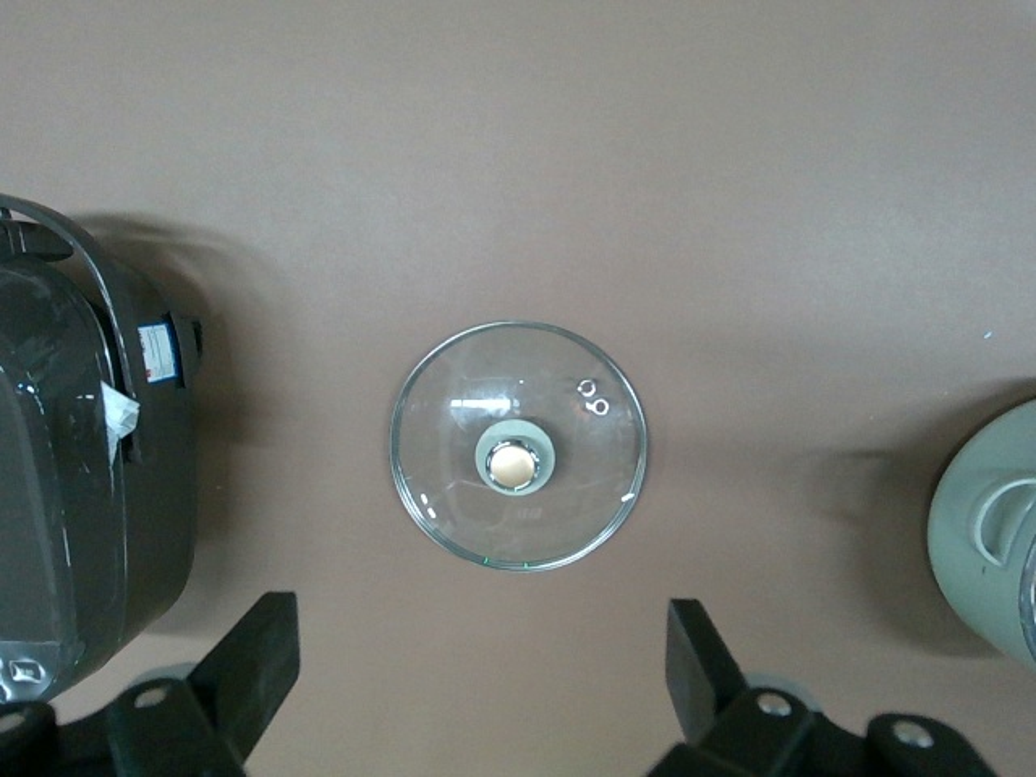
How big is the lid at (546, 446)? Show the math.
Physical size: about 23.8 cm
Opposite edges: (392, 446), (646, 446)
Size in the image = 646 - 392 = 254 px
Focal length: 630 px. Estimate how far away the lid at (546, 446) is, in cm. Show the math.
Depth = focal length * physical size / size in the image = 630 * 23.8 / 254 = 59.0 cm
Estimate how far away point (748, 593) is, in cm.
60.1
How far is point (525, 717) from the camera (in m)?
0.639
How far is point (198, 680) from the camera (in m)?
0.115
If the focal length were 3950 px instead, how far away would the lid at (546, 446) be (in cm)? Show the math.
Depth = focal length * physical size / size in the image = 3950 * 23.8 / 254 = 370.1 cm
